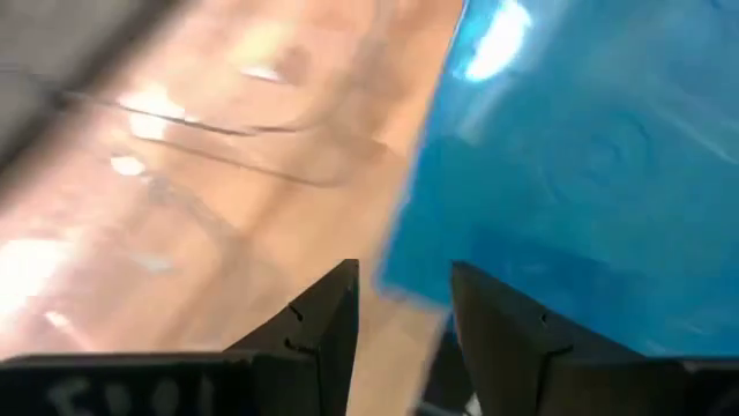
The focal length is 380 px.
> Tell me the distance from the camera to pixel (344, 268).
9.7 centimeters
> How far off is pixel (407, 136) from whoever took this picture?
36.9 centimeters
> depth from camera for pixel (27, 136)
39.5 centimeters
> Give the range difference of pixel (36, 221) relative to pixel (382, 377).
6.9 centimeters
> Can you tell how far pixel (213, 280) is from the camera?
32.6 centimeters
> Give me the range from the camera to pixel (377, 89).
39.6 centimeters
